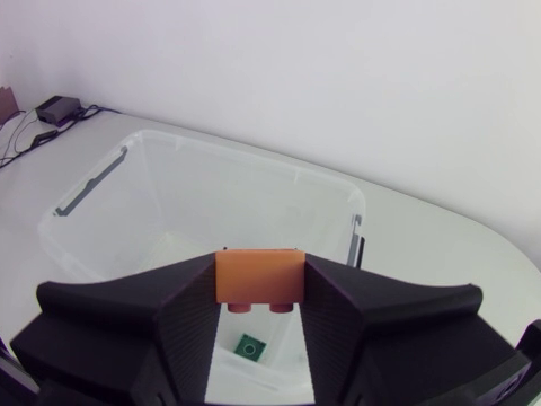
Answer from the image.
From the camera's point of view, is the orange duplo brick at (259, 276) or the dark green brick at (249, 346) farther away? -> the dark green brick
What is the Euclidean distance between the orange duplo brick at (259, 276) and the dark green brick at (249, 346)? -> 25.0 centimeters
how far away is pixel (307, 321) from the camera in this shot -> 8.3 centimeters
Okay, how far behind pixel (290, 42) does pixel (63, 148) sit? -> 16.1 centimeters
i need the depth for pixel (354, 197) -> 23.0 centimeters
How far is pixel (455, 205) from me, looking through this camera? -> 47.2 centimeters
